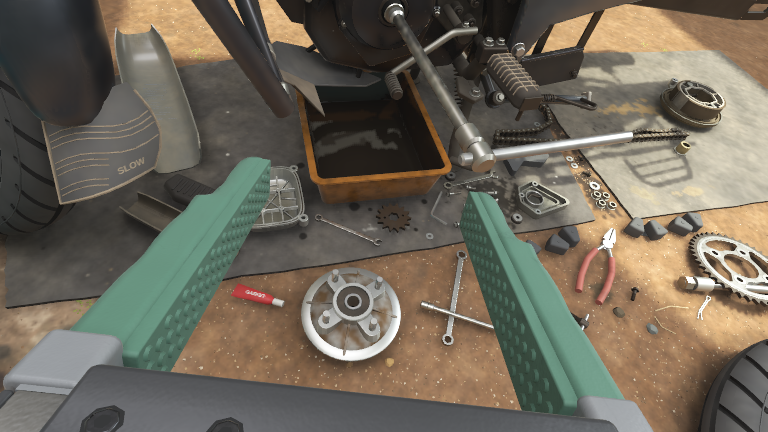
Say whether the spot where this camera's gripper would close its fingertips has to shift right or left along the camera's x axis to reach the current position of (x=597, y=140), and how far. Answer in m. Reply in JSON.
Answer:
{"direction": "right", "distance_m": 0.229}

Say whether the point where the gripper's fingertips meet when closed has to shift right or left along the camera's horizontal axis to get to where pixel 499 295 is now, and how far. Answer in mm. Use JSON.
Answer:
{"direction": "right", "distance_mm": 40}

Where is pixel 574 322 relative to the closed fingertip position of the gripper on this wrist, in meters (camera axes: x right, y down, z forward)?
(0.054, 0.036, -0.066)

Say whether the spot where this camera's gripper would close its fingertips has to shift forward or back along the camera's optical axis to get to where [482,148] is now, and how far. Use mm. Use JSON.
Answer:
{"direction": "forward", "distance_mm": 208}

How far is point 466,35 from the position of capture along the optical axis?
56.6 cm

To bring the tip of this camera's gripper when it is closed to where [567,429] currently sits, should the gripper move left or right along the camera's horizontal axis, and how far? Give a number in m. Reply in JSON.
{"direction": "right", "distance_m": 0.034}

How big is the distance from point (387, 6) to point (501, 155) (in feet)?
0.90

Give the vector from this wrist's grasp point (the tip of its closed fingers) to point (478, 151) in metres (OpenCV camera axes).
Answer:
(0.094, -0.051, 0.208)

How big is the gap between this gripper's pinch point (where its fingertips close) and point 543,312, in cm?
8.7

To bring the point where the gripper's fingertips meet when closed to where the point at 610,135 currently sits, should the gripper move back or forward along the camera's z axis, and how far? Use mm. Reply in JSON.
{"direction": "forward", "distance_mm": 257}

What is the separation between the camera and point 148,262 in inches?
3.71

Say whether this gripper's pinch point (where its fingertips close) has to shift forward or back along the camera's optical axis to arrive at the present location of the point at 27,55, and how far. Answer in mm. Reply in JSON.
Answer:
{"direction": "forward", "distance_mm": 172}

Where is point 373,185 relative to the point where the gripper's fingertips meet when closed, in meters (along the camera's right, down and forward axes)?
(-0.012, -0.044, 0.532)

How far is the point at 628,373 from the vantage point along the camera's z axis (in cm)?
61.5

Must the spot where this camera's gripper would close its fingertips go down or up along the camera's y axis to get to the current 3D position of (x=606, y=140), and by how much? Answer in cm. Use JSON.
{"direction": "up", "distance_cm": 7.0}

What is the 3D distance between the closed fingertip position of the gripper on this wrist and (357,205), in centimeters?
57.3

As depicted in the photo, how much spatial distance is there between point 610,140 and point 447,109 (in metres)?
0.18

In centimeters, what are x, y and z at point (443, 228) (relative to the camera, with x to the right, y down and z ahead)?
(10.8, 2.3, 73.3)

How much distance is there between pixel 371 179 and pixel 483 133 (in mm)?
371

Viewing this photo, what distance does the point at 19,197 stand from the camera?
46.5cm
